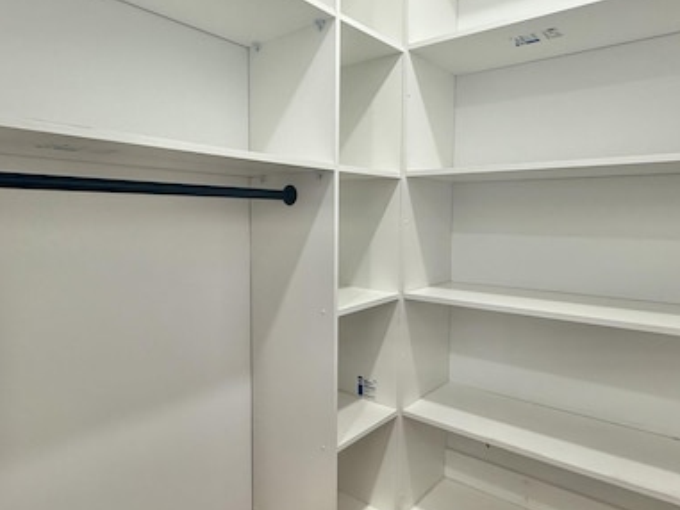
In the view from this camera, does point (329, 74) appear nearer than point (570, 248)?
Yes

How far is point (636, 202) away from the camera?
141 cm

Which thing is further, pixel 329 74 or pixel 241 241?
pixel 241 241

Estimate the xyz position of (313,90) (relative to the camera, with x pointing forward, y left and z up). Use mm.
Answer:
(1290, 79, 490)

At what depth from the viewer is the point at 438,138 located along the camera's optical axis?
1.66 meters

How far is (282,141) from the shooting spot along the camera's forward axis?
54.2 inches

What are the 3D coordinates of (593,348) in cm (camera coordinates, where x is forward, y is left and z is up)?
(151, -87, -32)

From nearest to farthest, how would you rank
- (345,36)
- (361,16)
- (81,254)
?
(81,254), (345,36), (361,16)

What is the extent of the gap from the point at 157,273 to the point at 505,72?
140 cm

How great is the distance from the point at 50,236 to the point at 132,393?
1.59 feet

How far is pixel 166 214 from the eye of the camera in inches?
50.5

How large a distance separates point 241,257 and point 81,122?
62 cm

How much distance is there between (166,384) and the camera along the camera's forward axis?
4.34 feet

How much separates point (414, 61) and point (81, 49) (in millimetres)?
1023

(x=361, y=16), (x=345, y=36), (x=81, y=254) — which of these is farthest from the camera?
(x=361, y=16)

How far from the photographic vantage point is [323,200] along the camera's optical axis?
4.21 ft

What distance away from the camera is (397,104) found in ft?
4.96

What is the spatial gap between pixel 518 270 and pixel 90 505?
5.03 ft

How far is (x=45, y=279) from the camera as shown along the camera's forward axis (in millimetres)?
1051

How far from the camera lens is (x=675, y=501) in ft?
3.68

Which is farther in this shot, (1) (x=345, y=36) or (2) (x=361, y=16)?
(2) (x=361, y=16)

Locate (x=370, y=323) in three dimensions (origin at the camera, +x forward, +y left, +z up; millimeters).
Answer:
(1648, -114, -253)

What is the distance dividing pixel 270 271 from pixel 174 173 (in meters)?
0.43
